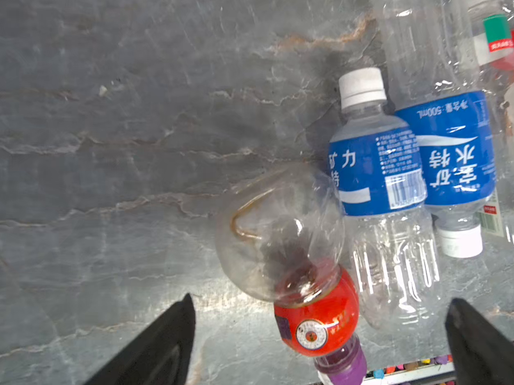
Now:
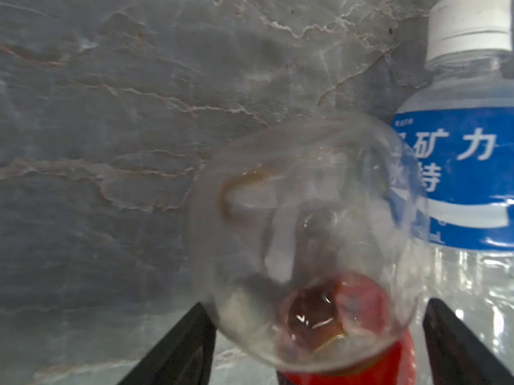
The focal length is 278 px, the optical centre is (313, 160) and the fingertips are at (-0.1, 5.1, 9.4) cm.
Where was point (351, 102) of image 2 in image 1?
[316, 136]
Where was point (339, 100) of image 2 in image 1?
[308, 136]
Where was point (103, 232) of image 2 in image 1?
[183, 231]
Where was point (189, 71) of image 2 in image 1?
[219, 136]
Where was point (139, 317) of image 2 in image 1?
[205, 280]
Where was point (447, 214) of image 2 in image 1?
[349, 195]
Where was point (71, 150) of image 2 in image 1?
[165, 188]
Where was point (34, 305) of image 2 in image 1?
[152, 274]
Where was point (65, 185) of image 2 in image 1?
[163, 206]
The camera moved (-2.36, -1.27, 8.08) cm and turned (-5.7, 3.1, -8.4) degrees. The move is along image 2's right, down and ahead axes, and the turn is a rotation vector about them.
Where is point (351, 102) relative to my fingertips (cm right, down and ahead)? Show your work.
In image 1: (316, 136)
Lens distortion: small
Without the rotation = (316, 136) rotated by (5.7, -3.1, 8.4) degrees = (307, 107)
Parallax in x = 307 - 351 = -44 px
Pixels from centre = 307 - 313 = -6 px
Depth = (focal length · move right - pixels from centre · move ahead) / parallax = (278 · (-2.36) - (-6) · 8.08) / (-44) = (-656.08 - (-48.48)) / (-44) = -607.6 / (-44) = 13.8 cm
Right of the camera ≈ 1.9 cm
Down from the camera ≈ -2.7 cm
From the fingertips = (right, down, depth) - fingertips = (1.9, -2.7, 13.8) - (-0.1, 5.1, 9.4) = (2.0, -7.8, 4.4) cm
Between the fingers? no
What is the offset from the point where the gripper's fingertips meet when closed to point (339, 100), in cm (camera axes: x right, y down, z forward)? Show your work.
In image 1: (308, 136)
Lens distortion: small
Without the rotation = (308, 136) rotated by (5.7, -3.1, 8.4) degrees = (298, 106)
Parallax in x = 298 - 339 = -41 px
Pixels from centre = 298 - 313 = -15 px
Depth = (focal length · move right - pixels from centre · move ahead) / parallax = (278 · (-2.36) - (-15) · 8.08) / (-41) = (-656.08 - (-121.2)) / (-41) = -534.88 / (-41) = 13.0 cm
Right of the camera ≈ 1.3 cm
Down from the camera ≈ -2.6 cm
From the fingertips = (right, down, depth) - fingertips = (1.3, -2.6, 13.0) - (-0.1, 5.1, 9.4) = (1.4, -7.7, 3.6) cm
Between the fingers? no
